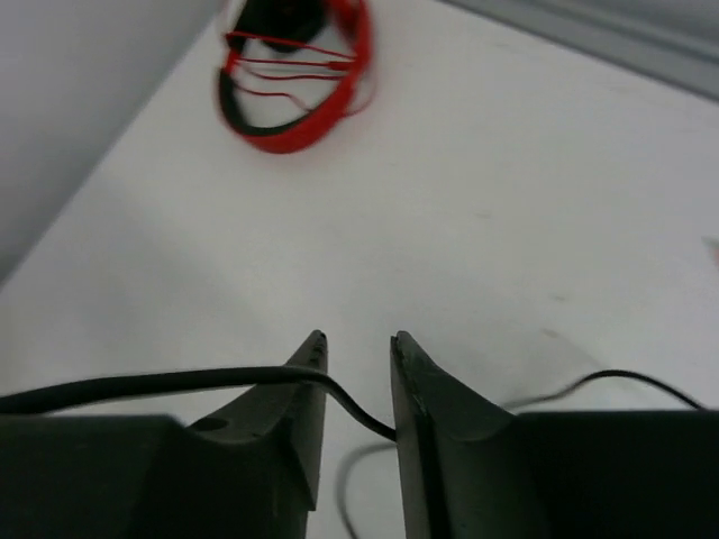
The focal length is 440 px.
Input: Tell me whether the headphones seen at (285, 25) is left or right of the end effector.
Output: left
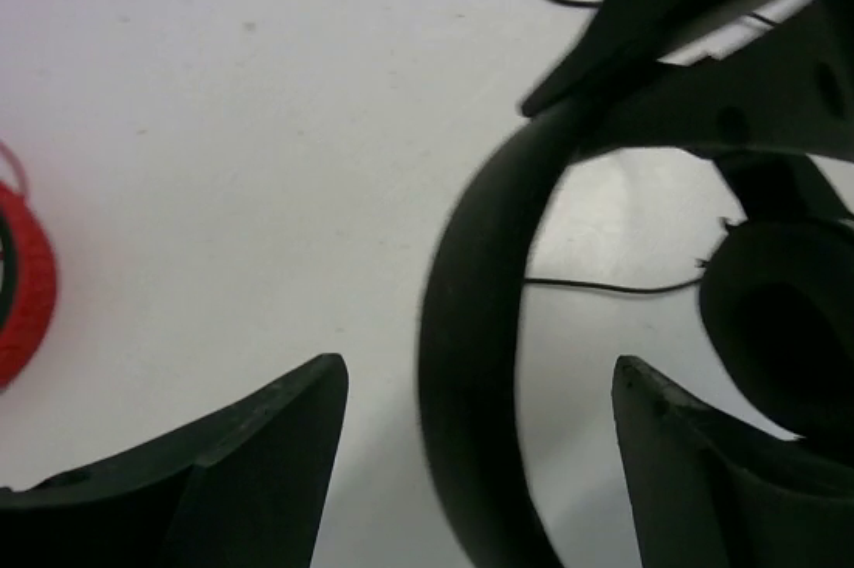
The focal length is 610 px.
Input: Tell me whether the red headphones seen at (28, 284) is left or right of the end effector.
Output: left
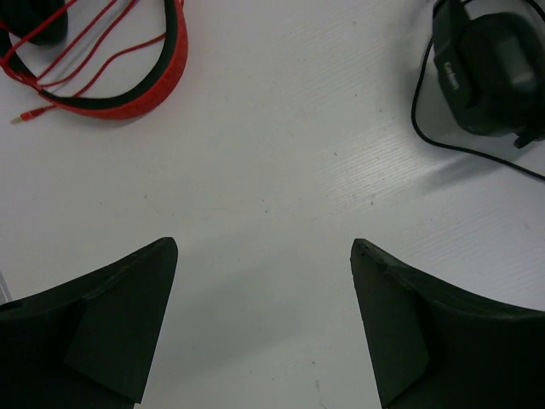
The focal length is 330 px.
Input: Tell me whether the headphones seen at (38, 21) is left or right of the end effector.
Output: left
